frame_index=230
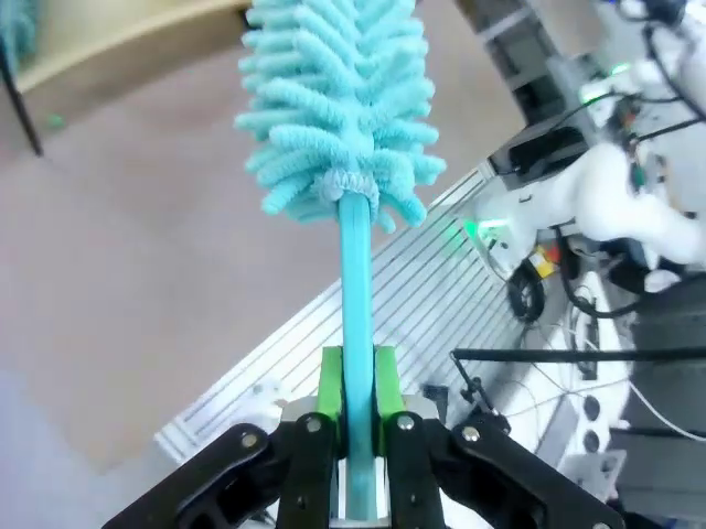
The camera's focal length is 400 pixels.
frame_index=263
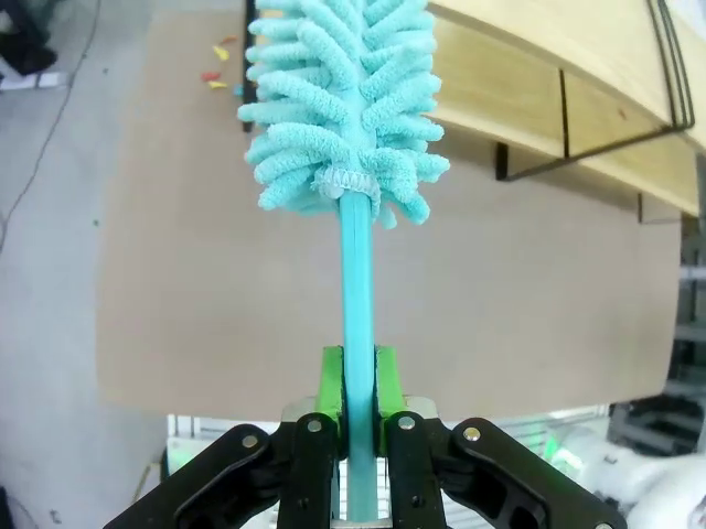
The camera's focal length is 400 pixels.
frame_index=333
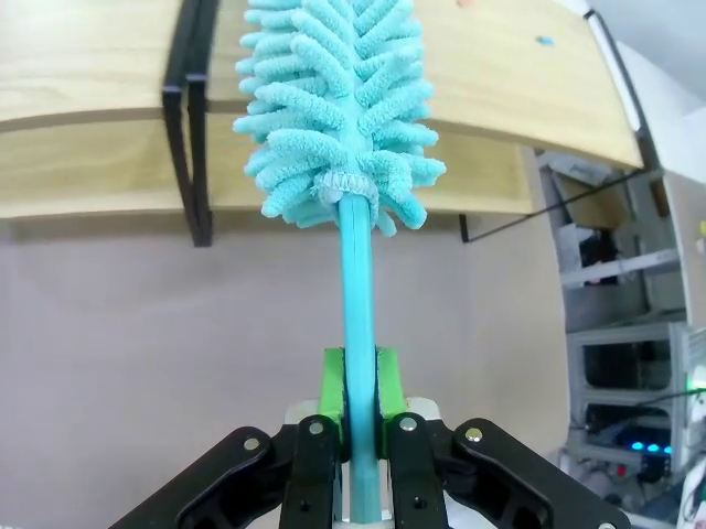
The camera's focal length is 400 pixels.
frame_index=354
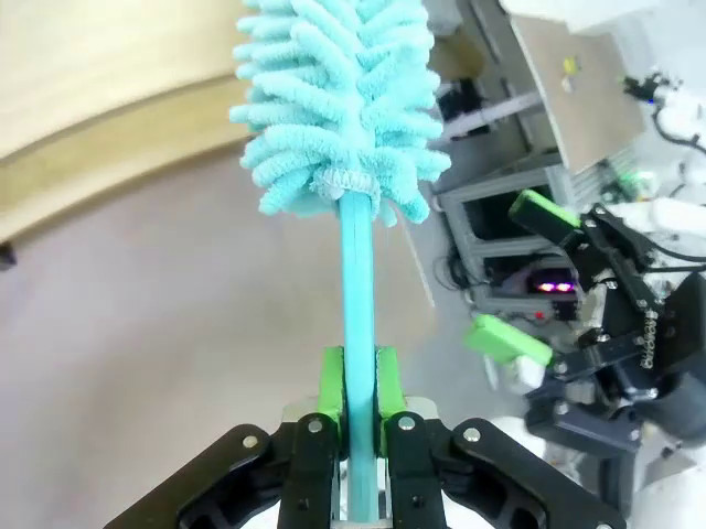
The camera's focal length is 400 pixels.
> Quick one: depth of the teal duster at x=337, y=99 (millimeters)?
Looks like 117 mm.
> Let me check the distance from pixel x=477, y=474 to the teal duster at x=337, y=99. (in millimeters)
It's about 117 mm.
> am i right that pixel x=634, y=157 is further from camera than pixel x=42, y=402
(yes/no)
yes
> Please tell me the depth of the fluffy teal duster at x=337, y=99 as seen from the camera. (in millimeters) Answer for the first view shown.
Close to 123 mm.
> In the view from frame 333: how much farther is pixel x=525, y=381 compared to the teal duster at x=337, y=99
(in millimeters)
526 mm farther.
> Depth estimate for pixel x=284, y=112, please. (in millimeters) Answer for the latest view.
I'd estimate 122 mm.
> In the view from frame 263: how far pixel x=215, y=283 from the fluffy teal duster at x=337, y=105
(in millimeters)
Roughly 440 mm.
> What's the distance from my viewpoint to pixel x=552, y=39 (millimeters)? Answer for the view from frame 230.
It's 1403 mm away.
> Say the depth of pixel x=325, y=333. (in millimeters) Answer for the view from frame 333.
The depth is 540 mm.
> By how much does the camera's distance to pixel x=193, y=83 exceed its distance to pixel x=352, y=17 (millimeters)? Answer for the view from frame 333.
47 mm farther.
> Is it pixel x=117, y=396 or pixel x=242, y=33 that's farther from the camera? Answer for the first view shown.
Pixel x=242, y=33, it's more distant.
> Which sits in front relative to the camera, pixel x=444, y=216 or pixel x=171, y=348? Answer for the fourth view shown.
Going with pixel x=171, y=348.
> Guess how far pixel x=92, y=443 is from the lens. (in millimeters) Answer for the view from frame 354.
Estimated at 432 mm.
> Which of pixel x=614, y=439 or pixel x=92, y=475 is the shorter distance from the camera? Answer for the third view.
Pixel x=92, y=475 sits closer.
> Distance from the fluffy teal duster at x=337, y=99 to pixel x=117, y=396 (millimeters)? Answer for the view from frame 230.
They're about 483 mm apart.
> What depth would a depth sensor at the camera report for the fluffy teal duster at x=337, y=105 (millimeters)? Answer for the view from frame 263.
Around 116 mm.
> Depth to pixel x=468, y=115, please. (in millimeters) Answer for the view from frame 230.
Roughly 842 mm.
